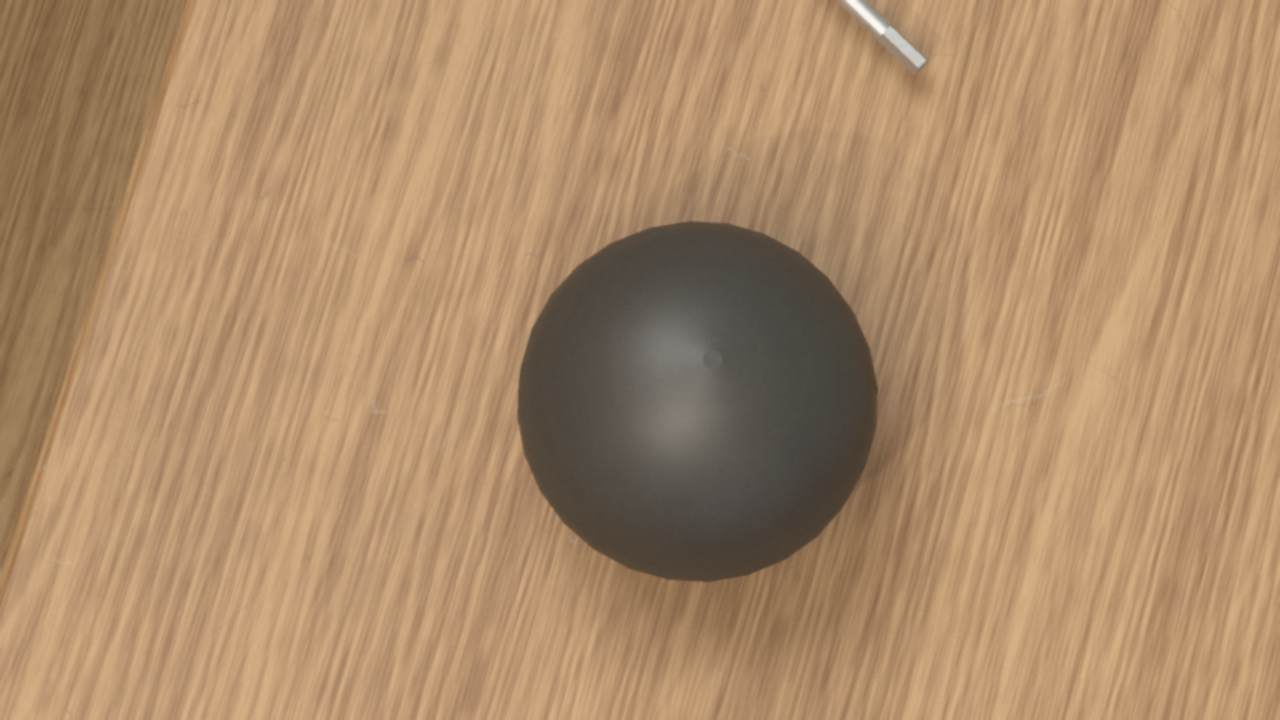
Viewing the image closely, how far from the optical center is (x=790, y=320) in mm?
755

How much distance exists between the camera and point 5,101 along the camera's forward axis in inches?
60.80

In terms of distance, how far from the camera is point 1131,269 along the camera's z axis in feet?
2.713

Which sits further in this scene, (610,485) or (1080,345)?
(1080,345)

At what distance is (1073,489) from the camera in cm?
81.6

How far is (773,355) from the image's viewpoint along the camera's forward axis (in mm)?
751

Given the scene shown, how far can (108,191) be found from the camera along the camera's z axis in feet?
5.050

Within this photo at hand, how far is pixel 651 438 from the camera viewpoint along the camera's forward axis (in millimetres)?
749

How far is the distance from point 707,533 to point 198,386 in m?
0.113

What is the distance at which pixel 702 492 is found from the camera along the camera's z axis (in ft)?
2.464

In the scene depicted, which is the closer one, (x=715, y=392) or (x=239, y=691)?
(x=715, y=392)

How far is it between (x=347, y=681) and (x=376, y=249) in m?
0.085

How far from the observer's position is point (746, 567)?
769mm

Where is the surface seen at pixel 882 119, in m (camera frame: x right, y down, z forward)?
(0.048, -0.047, 0.830)

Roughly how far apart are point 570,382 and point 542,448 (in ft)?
0.051

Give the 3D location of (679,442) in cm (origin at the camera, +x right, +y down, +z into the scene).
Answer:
(0.7, 1.5, 74.8)

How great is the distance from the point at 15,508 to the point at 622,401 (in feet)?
2.602

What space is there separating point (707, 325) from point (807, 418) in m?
0.025

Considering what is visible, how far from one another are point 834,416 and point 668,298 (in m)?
0.037

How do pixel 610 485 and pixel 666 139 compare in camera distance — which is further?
pixel 666 139

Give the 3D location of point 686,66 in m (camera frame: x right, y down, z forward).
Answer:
(0.009, -0.058, 0.830)
